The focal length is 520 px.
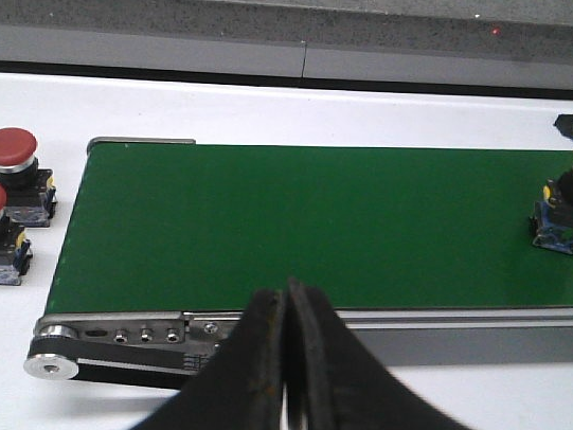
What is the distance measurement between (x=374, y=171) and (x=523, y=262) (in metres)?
0.120

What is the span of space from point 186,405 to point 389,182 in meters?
0.333

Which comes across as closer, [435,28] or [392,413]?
[392,413]

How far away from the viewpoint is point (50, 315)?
0.287 meters

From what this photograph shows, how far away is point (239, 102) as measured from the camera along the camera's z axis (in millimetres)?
553

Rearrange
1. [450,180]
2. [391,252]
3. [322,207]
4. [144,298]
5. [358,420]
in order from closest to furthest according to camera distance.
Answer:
[358,420]
[144,298]
[391,252]
[322,207]
[450,180]

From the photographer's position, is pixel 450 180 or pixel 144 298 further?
pixel 450 180

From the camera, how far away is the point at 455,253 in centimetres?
34.6

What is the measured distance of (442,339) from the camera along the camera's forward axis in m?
0.378

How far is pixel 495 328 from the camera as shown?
1.096 ft

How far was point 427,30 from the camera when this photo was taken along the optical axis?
53.0 cm

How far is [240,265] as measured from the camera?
0.323m

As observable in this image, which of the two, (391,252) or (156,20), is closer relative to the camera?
(391,252)

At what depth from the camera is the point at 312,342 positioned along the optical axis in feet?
0.286

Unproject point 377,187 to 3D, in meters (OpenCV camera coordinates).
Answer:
(0.067, -0.020, 0.382)

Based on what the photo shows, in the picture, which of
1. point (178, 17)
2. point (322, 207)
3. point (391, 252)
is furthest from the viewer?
point (178, 17)

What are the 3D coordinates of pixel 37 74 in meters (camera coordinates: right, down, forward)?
(-0.264, -0.149, 0.550)

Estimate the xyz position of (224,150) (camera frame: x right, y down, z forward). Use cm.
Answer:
(-4.8, -4.9, 39.4)

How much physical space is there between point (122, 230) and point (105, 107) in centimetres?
23.8

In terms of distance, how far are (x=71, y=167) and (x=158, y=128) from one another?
91mm

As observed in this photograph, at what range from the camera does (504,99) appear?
0.601 metres

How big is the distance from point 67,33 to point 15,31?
0.167 ft

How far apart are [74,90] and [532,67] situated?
1.639ft
